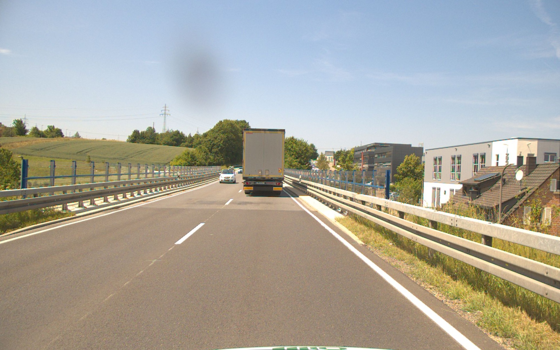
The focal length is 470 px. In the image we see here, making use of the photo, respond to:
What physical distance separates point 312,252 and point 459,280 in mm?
3030

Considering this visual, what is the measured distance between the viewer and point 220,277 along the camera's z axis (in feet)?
22.7

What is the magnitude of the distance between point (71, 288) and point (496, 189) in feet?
144

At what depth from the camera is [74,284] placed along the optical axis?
6.48 m

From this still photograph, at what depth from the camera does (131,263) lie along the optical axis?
26.2 feet

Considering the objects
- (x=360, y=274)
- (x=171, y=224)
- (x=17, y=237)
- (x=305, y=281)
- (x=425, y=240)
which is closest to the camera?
(x=305, y=281)

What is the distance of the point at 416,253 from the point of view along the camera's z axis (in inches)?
345

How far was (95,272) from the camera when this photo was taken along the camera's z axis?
710cm

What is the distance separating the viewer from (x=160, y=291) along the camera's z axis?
606 cm

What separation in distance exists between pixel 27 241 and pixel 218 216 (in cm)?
681

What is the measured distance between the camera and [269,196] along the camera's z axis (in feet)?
96.2

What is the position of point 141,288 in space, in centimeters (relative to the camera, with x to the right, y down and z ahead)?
(-188, 145, 619)

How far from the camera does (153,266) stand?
7.63 meters

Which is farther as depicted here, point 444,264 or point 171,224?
point 171,224

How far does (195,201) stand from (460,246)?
1850 centimetres

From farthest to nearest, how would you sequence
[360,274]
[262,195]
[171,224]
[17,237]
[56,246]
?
[262,195], [171,224], [17,237], [56,246], [360,274]

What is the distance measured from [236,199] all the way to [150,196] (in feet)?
15.1

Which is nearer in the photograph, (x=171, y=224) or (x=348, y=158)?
(x=171, y=224)

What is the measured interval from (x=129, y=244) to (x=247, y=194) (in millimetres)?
20653

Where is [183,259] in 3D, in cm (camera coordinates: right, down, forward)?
(-177, 145, 823)

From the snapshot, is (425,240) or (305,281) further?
(425,240)

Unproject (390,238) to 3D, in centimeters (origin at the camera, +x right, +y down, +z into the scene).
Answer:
(236, 141, 1046)

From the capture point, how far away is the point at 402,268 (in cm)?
798
